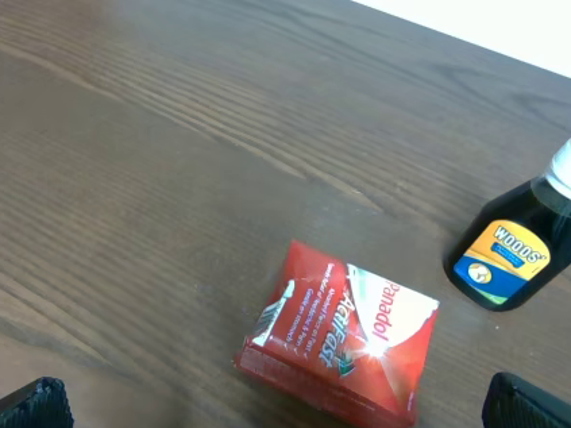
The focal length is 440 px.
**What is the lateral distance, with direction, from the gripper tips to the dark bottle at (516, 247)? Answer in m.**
Right 0.134m.

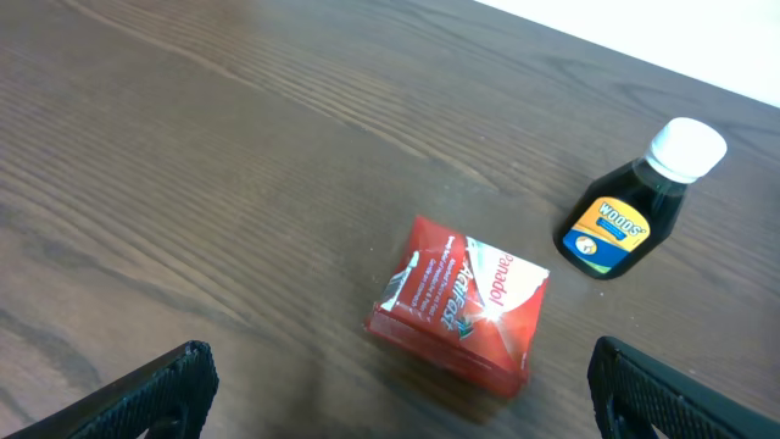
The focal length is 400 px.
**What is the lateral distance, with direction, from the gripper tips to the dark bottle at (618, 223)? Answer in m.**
Right 0.135m.

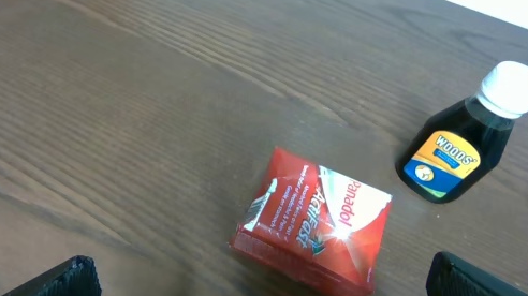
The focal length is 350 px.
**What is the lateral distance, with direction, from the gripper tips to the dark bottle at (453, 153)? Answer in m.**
Right 0.135m.

